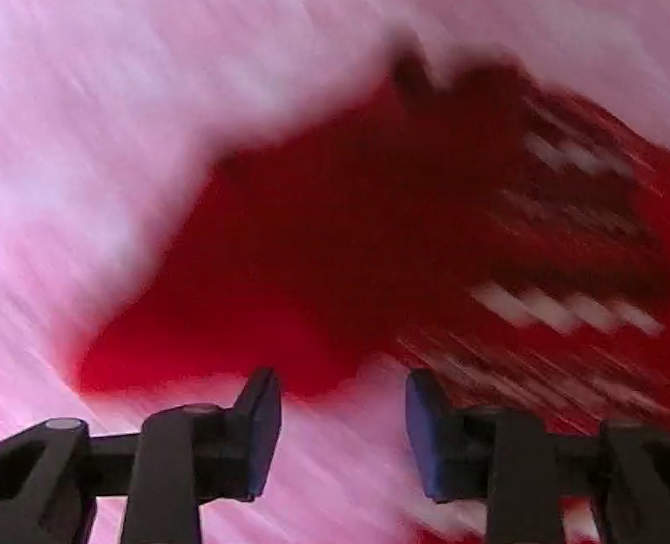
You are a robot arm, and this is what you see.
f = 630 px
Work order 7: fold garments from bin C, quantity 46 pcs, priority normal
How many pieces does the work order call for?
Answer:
The work order calls for 46 pcs.
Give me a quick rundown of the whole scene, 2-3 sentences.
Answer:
A dark red item that looks like fabric, with pale markings on its right side, lies on a pale pink surface. Two dark gripper fingers come in from the bottom left and bottom right with a gap between them. The background is streaked, so the camera was probably moving.
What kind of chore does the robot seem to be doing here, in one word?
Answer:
Laundry
Along the viewing direction, how far away is the pink bed at column 19, row 214, in centimetres? Roughly is fine.
Answer:
30
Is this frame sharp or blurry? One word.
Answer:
Blurry
Which sits further from the lens, the spot at pixel column 356, row 282 or the spot at pixel column 314, row 476?
Answer:
spot at pixel column 356, row 282
